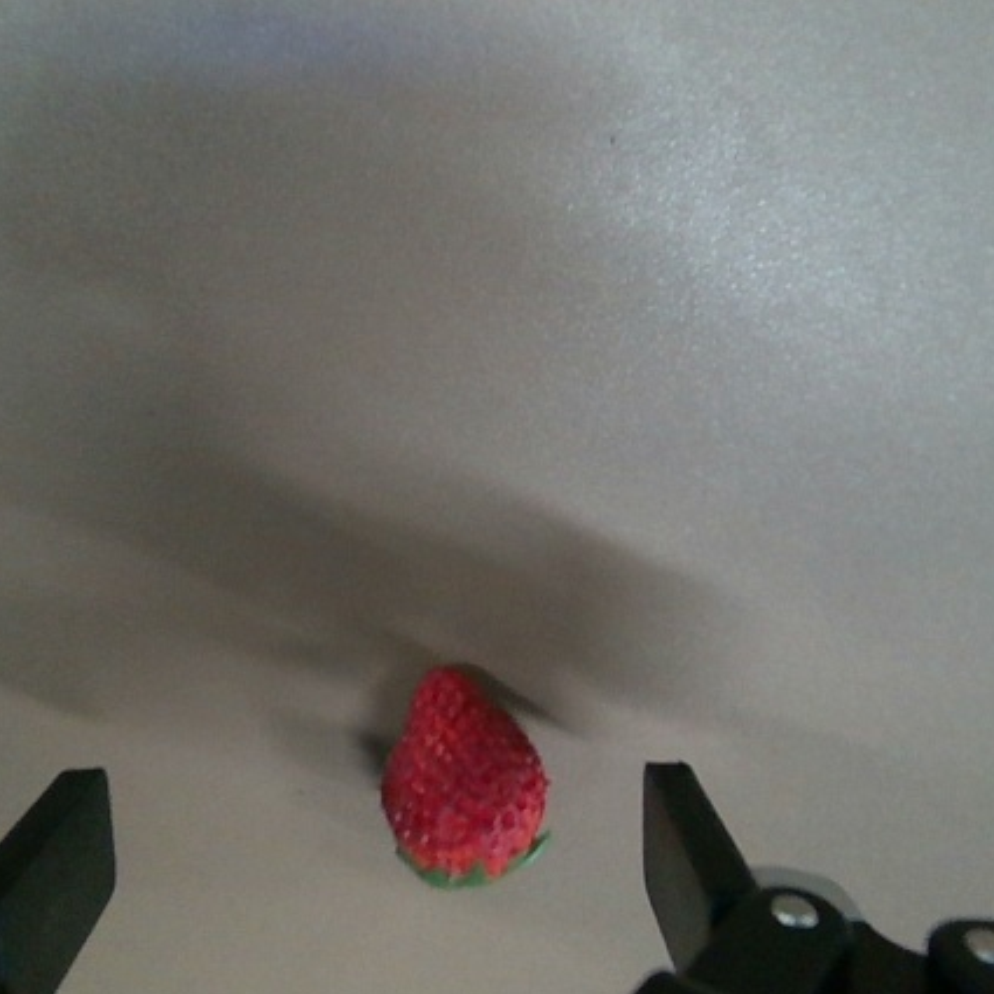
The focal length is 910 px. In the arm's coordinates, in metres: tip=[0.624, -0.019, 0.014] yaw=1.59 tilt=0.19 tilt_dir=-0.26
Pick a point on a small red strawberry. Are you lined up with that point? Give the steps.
Small red strawberry: at (466, 779)
Going straight down, the gripper lands at: (381, 762)
Error right in the picture ≈ 0.016 m
Error up in the picture ≈ 0.001 m
Picture right, in the arm's axes = (cos(yaw), sin(yaw)) = (cos(1.59), sin(1.59)) = (-0.019, 1.000)
Picture up, in the arm's axes = (-sin(yaw), cos(yaw)) = (-1.000, -0.019)
Move = error right × picture right + error up × picture up = 0.016 × (-0.019, 1.000) + 0.001 × (-1.000, -0.019) = (-0.001, 0.016) m
Target = tip + move = (0.624, -0.019) + (-0.001, 0.016) = (0.623, -0.003) m
Distance to move = √((-0.001)² + 0.016²) = 0.016 m
Lined up (within 0.02 m)? 0.016 < 0.02, so yes
